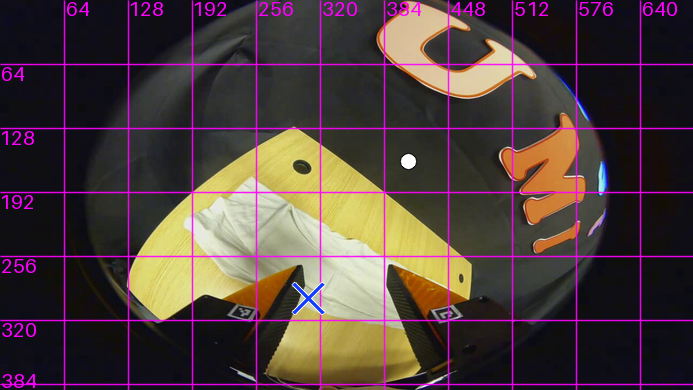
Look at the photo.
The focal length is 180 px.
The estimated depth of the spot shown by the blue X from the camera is thirty-one centimetres.
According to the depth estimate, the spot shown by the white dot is forty-eight centimetres from the camera.
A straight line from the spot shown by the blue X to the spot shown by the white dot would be forty-nine centimetres long.
